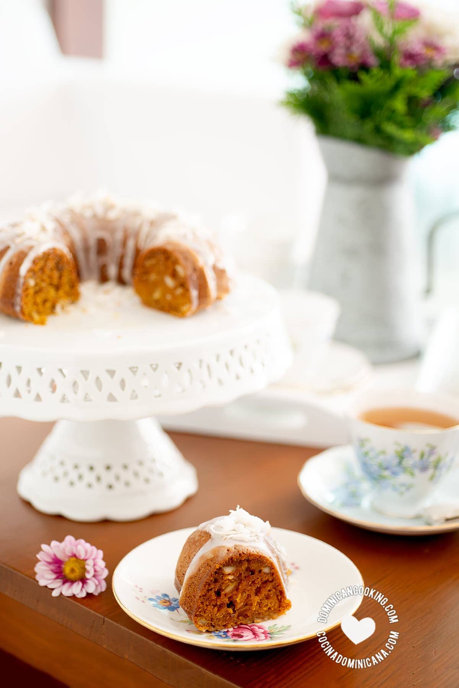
Pixel [268, 479] — depth? No need to be exact. Say it as you would aloud.

one hundred one centimetres

What's the camera's distance to the white metal vase? No need to be exact. Say it as you would aloud.

one hundred thirty-four centimetres

Please determine how far apart the cake stand base at [106, 472] and the bundt cake at [232, 572] are. No need to be exact. Say it as you would aloud.

twenty-one centimetres

